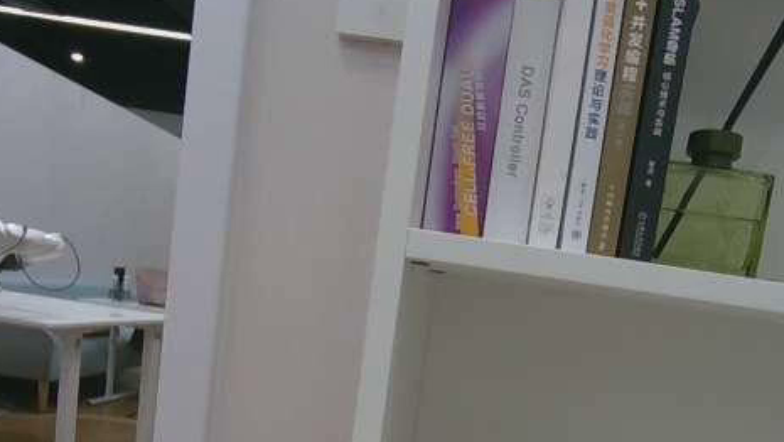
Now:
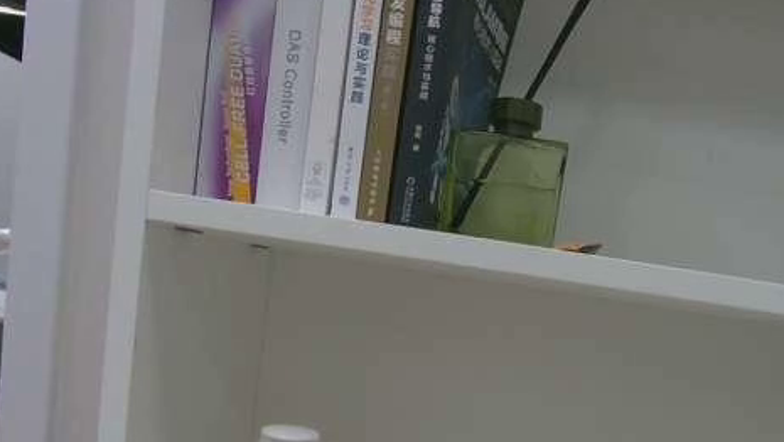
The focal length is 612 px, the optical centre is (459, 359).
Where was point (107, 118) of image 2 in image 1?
[268, 142]
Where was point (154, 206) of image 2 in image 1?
[410, 244]
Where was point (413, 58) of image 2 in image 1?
[647, 94]
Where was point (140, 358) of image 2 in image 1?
[388, 393]
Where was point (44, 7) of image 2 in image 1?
[211, 33]
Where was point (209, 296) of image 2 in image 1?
[414, 325]
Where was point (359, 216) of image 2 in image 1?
[591, 250]
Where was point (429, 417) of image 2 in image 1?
[587, 437]
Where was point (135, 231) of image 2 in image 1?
[395, 269]
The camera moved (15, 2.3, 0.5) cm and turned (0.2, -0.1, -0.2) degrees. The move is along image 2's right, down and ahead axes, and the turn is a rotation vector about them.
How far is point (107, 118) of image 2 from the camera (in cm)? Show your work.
In image 1: (268, 142)
Lens distortion: small
With the camera's turn undone = (268, 142) rotated by (-0.2, 0.1, 0.2) degrees = (270, 144)
Shift in x = 270 − 107 = 163 px
Pixels from centre = 270 − 459 = -189 px
Depth = (focal length × move right − pixels from centre × move ahead) ÷ shift = (612 × 15 − (-189) × 0.5) ÷ 163 = (9180 − (-94.5)) ÷ 163 = 9274.5 ÷ 163 = 56.9 cm
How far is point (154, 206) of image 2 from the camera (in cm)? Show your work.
In image 1: (410, 244)
Lens distortion: small
With the camera's turn undone = (410, 244) rotated by (-0.2, 0.1, 0.2) degrees = (412, 246)
Shift in x = 412 − 154 = 258 px
Pixels from centre = 412 − 459 = -47 px
Depth = (focal length × move right − pixels from centre × move ahead) ÷ shift = (612 × 15 − (-47) × 0.5) ÷ 258 = (9180 − (-23.5)) ÷ 258 = 9203.5 ÷ 258 = 35.7 cm
